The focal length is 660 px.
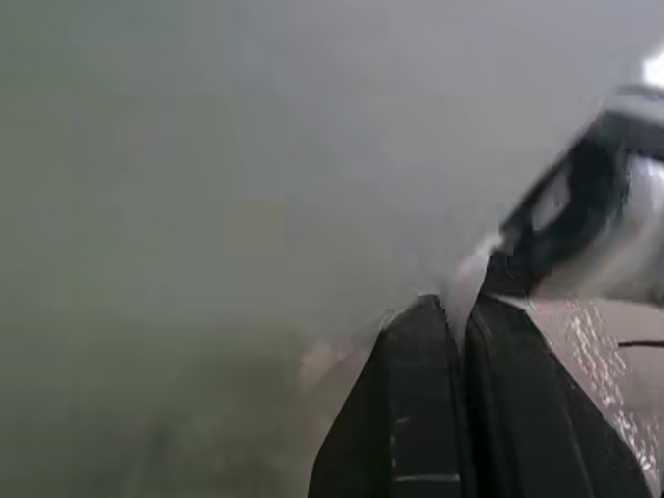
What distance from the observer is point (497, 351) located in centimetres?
7.2

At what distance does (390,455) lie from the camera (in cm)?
6.0

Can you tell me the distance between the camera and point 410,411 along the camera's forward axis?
65mm

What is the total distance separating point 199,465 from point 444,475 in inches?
2.84

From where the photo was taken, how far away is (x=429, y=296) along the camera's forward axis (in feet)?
0.256

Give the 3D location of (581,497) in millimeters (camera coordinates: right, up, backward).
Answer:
(22, -22, -56)

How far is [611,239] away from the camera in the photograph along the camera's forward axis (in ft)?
0.478

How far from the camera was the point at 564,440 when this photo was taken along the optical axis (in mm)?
61

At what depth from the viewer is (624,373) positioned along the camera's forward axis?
0.310 meters

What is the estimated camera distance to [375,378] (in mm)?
71

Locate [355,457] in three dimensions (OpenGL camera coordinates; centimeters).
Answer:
(0.2, -2.0, -6.3)

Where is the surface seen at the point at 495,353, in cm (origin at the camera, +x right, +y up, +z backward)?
(1.8, -1.2, -7.2)

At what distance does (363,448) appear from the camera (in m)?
0.063

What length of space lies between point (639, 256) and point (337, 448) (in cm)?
11.1
